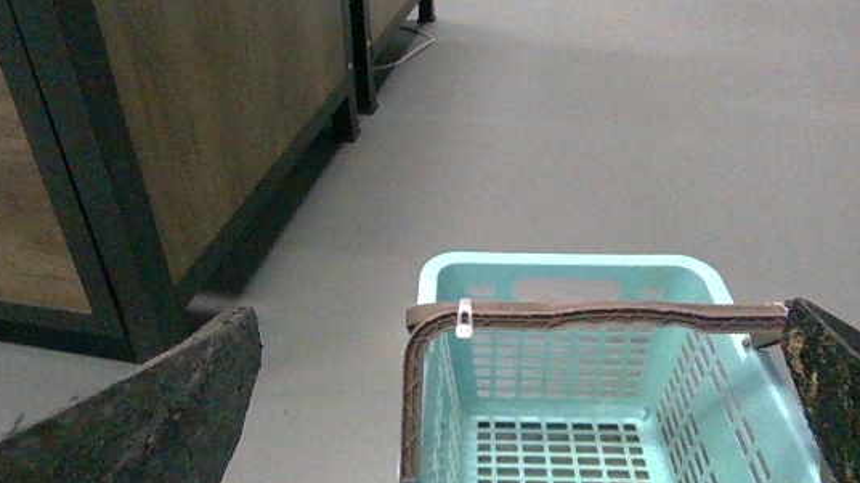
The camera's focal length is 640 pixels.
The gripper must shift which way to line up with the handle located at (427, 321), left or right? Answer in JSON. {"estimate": "left"}
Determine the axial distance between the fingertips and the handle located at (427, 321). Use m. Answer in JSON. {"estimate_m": 0.227}
